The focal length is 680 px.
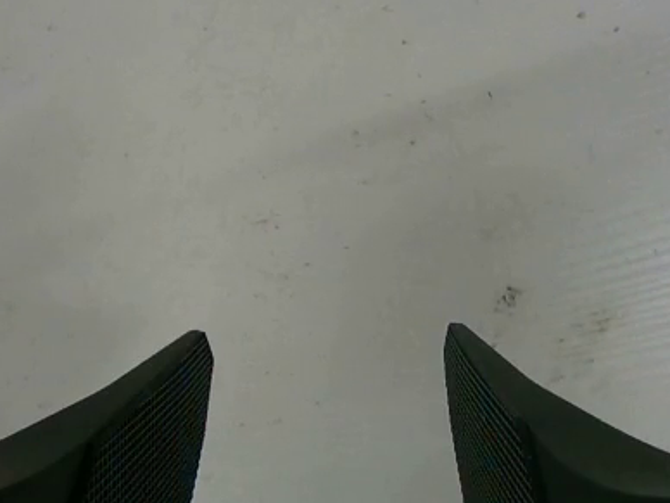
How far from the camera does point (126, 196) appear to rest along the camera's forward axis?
0.351 metres

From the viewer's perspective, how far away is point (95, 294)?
1.130 ft

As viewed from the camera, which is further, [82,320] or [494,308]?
[82,320]

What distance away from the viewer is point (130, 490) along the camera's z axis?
97 mm

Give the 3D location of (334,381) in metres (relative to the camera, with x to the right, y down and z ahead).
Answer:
(0.000, 0.050, 0.265)

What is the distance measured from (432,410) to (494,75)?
0.425 ft

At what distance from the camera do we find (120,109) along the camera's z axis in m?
0.371

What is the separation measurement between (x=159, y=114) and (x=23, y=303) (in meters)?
0.128

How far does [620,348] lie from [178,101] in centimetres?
24.2

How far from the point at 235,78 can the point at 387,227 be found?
0.392 ft

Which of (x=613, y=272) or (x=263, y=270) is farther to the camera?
(x=263, y=270)

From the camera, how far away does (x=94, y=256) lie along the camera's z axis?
35.1 centimetres

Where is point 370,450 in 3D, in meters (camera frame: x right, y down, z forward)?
(0.013, 0.073, 0.251)

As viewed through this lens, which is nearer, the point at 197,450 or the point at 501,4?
the point at 197,450

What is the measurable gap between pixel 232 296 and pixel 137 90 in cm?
14.0

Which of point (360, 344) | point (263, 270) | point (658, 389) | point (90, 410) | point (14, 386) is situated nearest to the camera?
point (90, 410)

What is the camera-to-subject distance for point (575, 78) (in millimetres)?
246

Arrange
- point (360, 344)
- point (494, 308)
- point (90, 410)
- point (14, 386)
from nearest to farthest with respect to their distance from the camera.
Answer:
1. point (90, 410)
2. point (494, 308)
3. point (360, 344)
4. point (14, 386)

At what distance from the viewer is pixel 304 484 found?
26.0cm

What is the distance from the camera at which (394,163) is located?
0.276m

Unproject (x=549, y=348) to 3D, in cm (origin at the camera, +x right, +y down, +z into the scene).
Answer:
(7.2, 3.3, 22.7)

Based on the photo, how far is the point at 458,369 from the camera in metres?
0.134
